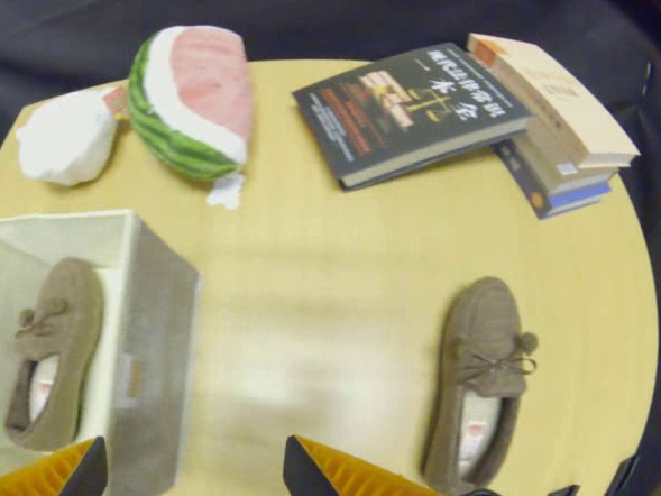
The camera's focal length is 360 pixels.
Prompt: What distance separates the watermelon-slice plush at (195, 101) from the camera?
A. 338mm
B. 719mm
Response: A.

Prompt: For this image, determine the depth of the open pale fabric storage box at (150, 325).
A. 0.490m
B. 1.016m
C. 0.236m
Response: C.

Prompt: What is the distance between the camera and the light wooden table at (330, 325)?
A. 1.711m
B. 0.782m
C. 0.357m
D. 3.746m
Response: C.

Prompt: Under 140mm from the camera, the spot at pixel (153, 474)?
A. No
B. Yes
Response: A.

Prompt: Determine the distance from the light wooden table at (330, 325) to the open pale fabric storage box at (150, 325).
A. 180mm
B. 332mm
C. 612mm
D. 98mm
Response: A.

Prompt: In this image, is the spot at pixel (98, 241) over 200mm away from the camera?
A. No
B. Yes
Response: B.

